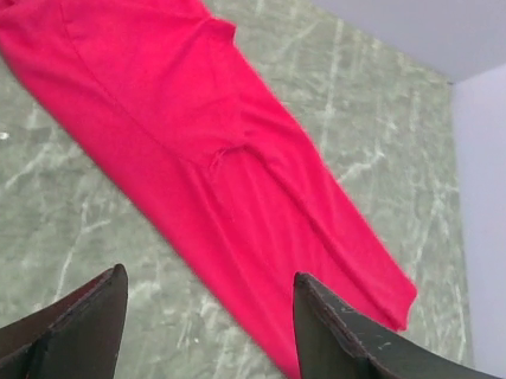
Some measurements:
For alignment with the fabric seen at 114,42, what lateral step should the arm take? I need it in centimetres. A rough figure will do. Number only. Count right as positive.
-11
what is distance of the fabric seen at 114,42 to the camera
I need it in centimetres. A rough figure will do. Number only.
44
